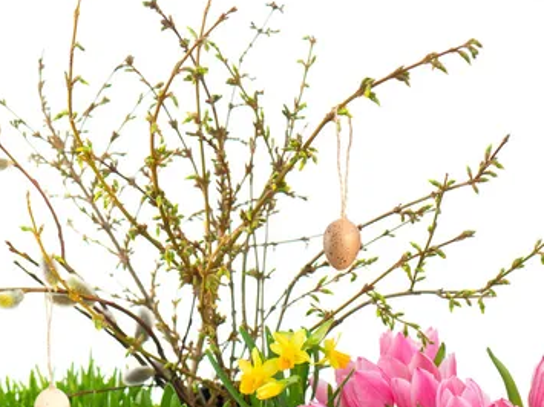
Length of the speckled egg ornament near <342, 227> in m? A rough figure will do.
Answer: Approx. 0.1 meters
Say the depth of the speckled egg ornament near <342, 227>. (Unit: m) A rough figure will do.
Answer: Approx. 1.5 meters
